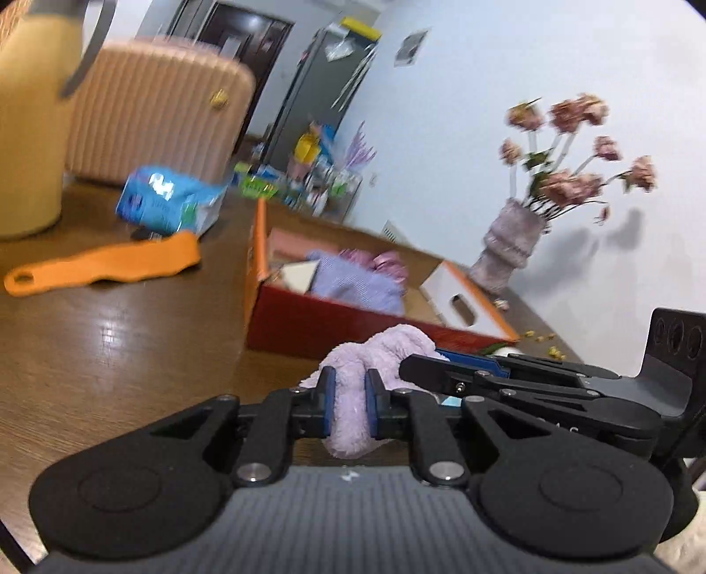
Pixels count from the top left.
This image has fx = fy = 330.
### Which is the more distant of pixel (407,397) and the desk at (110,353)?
desk at (110,353)

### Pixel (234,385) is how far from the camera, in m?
0.241

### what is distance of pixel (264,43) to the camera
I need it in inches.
132.7

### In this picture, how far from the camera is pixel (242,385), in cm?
24.6

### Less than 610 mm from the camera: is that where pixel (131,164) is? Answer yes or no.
yes

